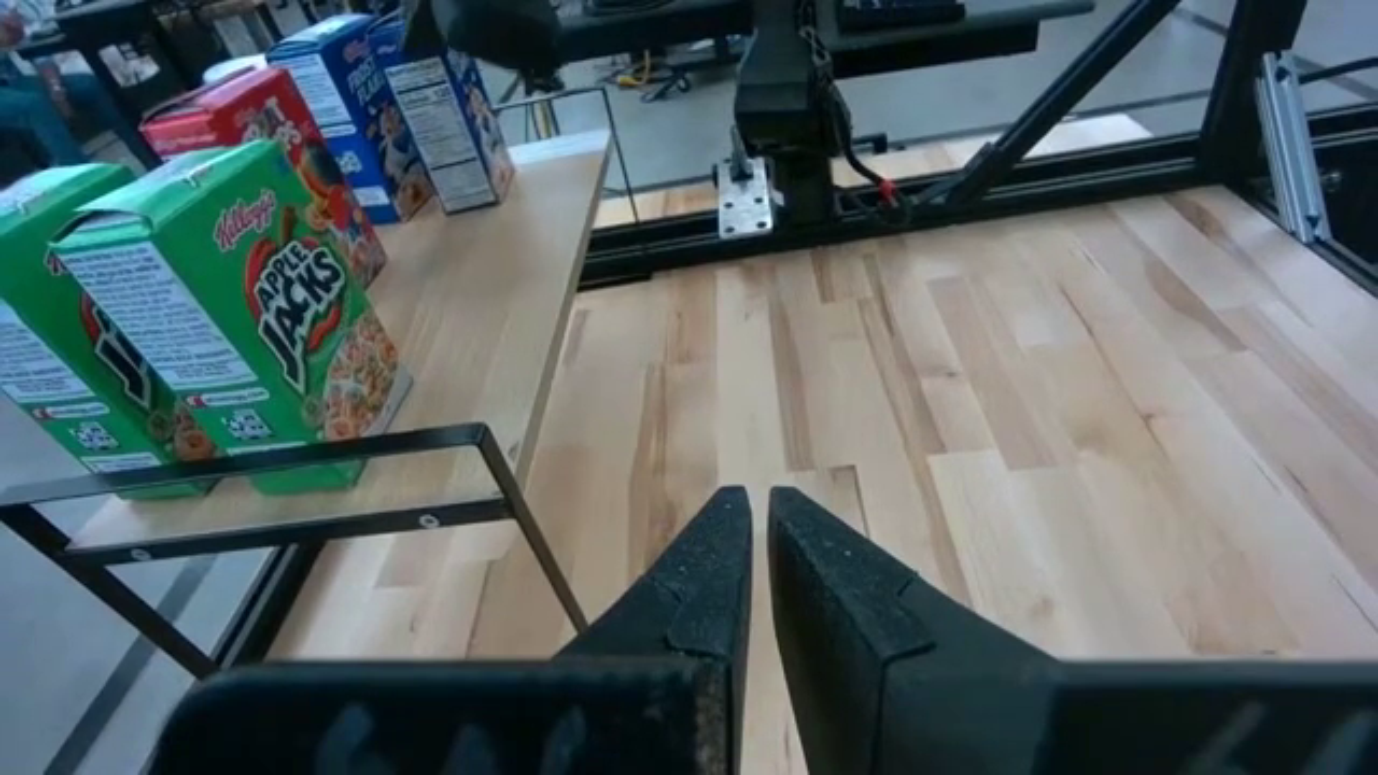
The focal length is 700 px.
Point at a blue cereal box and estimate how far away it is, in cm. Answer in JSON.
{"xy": [433, 78], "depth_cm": 43.1}
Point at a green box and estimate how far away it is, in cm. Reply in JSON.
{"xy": [212, 272], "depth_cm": 22.7}
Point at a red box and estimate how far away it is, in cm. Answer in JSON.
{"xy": [242, 108], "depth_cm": 34.2}
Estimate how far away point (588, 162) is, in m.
0.517
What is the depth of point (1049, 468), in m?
0.411
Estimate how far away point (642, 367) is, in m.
0.558
